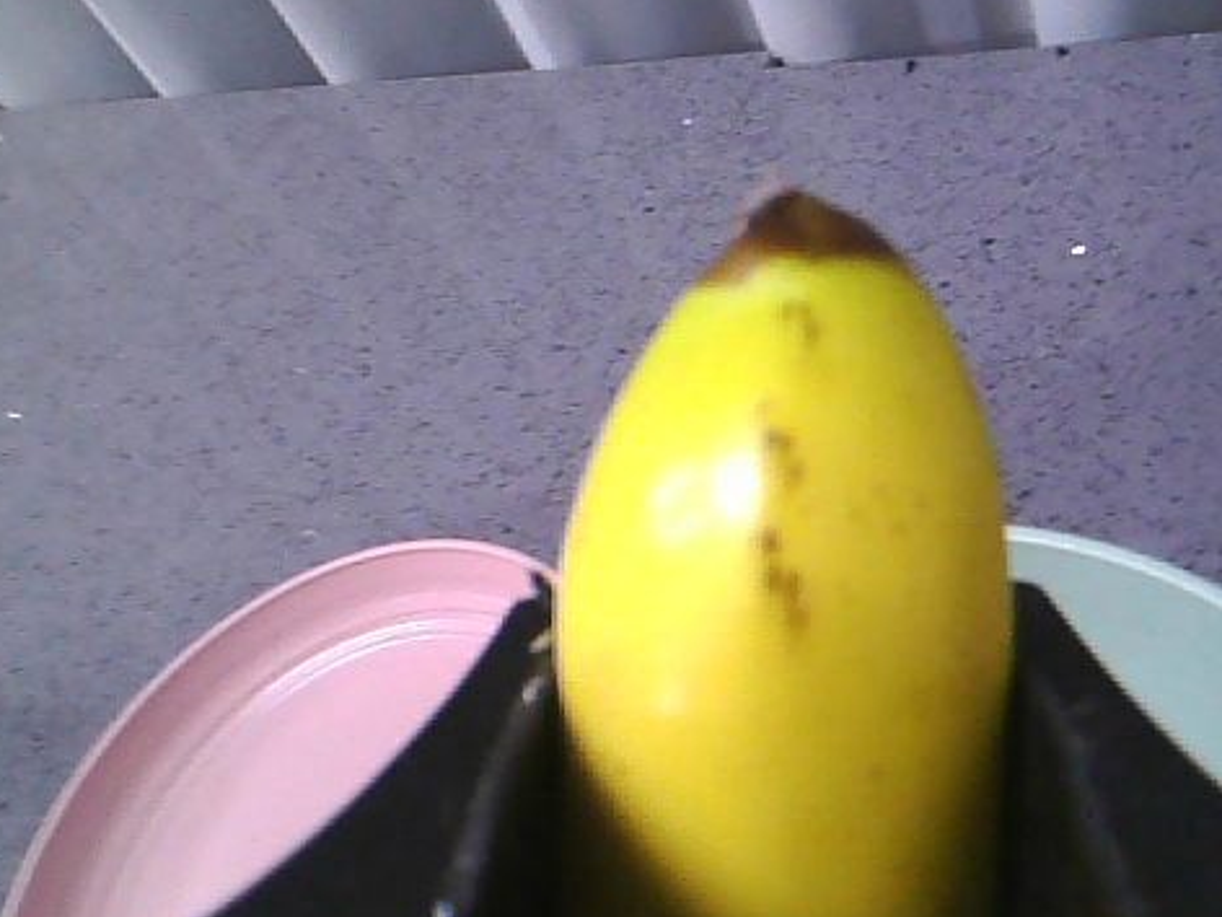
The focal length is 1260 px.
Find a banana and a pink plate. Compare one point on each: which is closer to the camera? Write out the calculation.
Banana: at (783, 622), depth ≈ 8.9 cm
Pink plate: at (270, 724), depth ≈ 41.7 cm
Depths: 8.9 < 41.7
Closer: banana
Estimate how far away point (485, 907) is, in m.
0.071
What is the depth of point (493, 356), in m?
0.520
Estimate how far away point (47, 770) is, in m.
0.448
